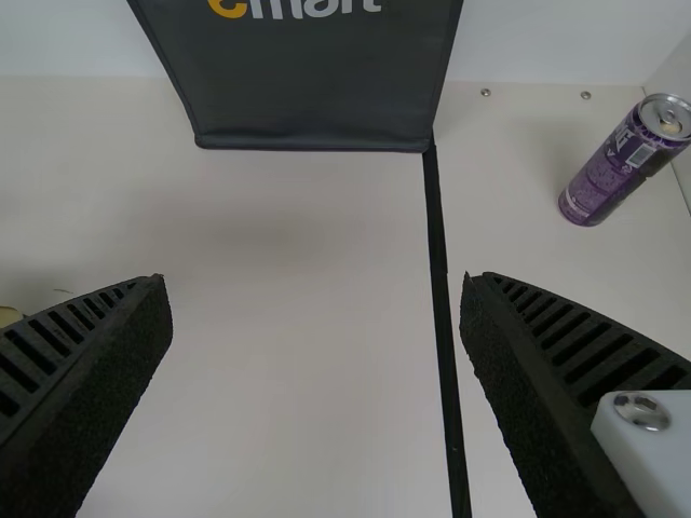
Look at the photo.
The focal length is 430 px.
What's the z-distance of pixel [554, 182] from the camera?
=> about 0.522 m
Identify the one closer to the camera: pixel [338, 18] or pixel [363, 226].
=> pixel [338, 18]
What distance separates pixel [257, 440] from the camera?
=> about 0.395 m
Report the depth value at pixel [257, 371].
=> about 0.421 m
